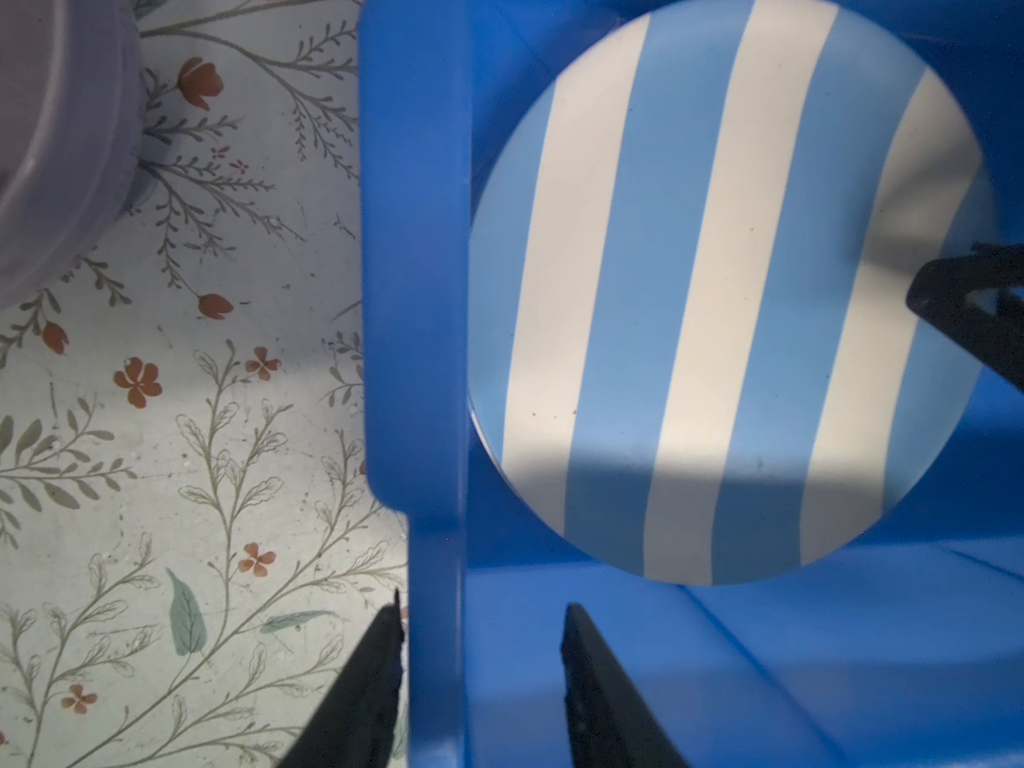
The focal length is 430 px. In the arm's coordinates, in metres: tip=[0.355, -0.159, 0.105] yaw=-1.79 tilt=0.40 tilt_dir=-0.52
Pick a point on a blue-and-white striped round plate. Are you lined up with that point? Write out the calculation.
Blue-and-white striped round plate: pixel (718, 395)
Spot straight below the gripper: (474, 634)
Gap right in the image ≈ 0.108 m
Gap up in the image ≈ 0.039 m
Image right, in the arm's axes = (cos(yaw), sin(yaw)) = (cos(-1.79), sin(-1.79)) = (-0.217, -0.976)
Image up, in the arm's axes = (-sin(yaw), cos(yaw)) = (0.976, -0.217)
Move = gap right × image right + gap up × image up = 0.108 × (-0.217, -0.976) + 0.039 × (0.976, -0.217) = (0.015, -0.114) m
New position = tip + move = (0.355, -0.159) + (0.015, -0.114) = (0.370, -0.273) m
Distance to move = √(0.015² + (-0.114)²) = 0.115 m
Lined up (within 0.02 m)? 0.115 ≥ 0.02, so no
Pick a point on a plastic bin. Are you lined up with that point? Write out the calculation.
Plastic bin: pixel (910, 651)
Spot straight below the gripper: (474, 634)
Gap right in the image ≈ 0.144 m
Gap up in the image ≈ -0.033 m
Image right, in the arm's axes = (cos(yaw), sin(yaw)) = (cos(-1.79), sin(-1.79)) = (-0.217, -0.976)
Image up, in the arm's axes = (-sin(yaw), cos(yaw)) = (0.976, -0.217)
Move = gap right × image right + gap up × image up = 0.144 × (-0.217, -0.976) + (-0.033) × (0.976, -0.217) = (-0.063, -0.133) m
New position = tip + move = (0.355, -0.159) + (-0.063, -0.133) = (0.292, -0.292) m
Distance to move = √((-0.063)² + (-0.133)²) = 0.147 m
Lined up (within 0.02 m)? 0.147 ≥ 0.02, so no
